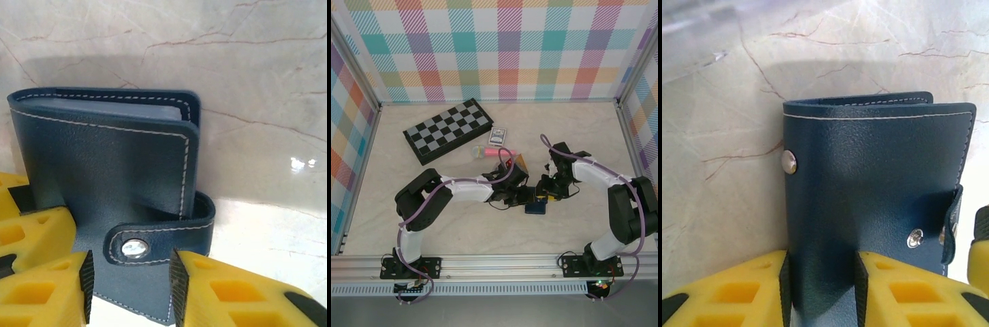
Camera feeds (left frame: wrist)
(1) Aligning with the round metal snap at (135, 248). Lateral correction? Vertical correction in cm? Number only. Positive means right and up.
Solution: [0.2, 0.2]
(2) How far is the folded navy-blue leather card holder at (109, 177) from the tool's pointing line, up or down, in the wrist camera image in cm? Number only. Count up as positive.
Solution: 2.5
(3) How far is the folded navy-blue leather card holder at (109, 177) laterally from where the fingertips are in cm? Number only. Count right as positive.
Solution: -0.8
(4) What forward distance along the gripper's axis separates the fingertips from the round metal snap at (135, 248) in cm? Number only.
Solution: 0.6
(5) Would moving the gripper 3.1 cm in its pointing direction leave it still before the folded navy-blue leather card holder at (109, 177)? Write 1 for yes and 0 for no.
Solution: 0
